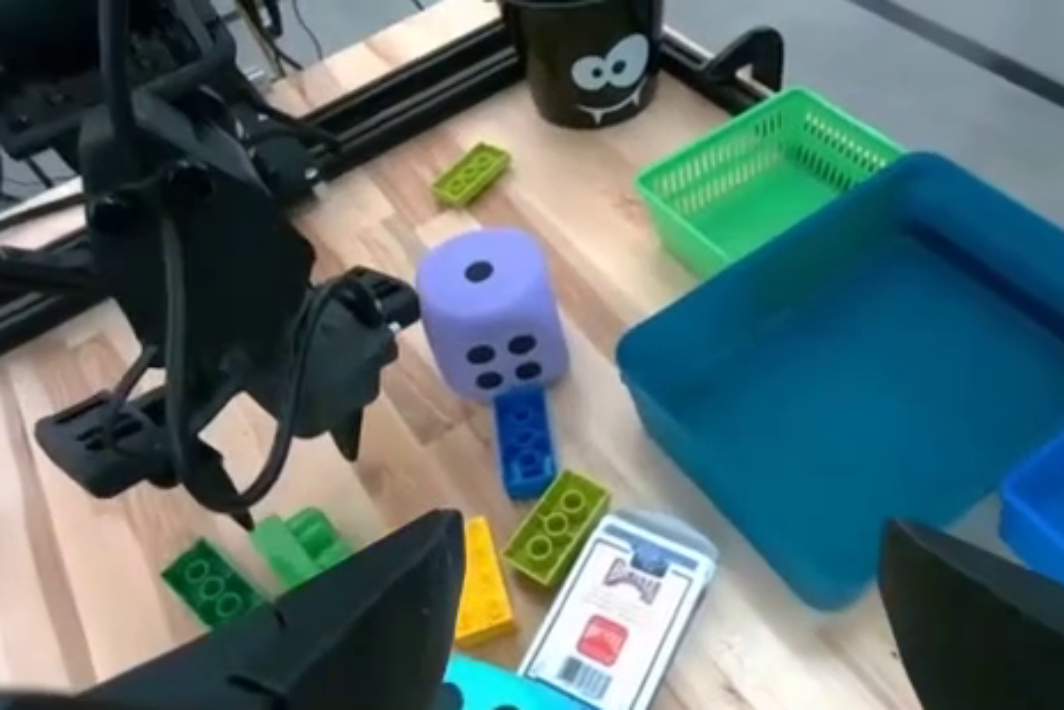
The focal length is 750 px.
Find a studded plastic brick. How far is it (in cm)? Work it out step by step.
Location: (564, 518)
Edge pixels: (526, 576), (588, 478)
Span in the image = √((588 − 526)² + (576 − 478)²) = 116 px
Actual span ≈ 6.5 cm
Distance = focal length × actual span ÷ span in the image = 750 × 6.5 ÷ 116 = 42.0 cm
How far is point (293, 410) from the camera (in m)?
0.309
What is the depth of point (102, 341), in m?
0.566
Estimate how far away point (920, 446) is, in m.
0.437
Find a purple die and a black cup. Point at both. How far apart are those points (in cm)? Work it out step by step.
Purple die: pixel (492, 320), depth ≈ 42.5 cm
Black cup: pixel (589, 42), depth ≈ 56.1 cm
Difference in the image plane ≈ 23.3 cm
Depth difference = 56.1 − 42.5 = 13.6 cm
Distance = √(difference in the image plane² + depth difference²) = √(23.3² + 13.6²) = 27.0 cm
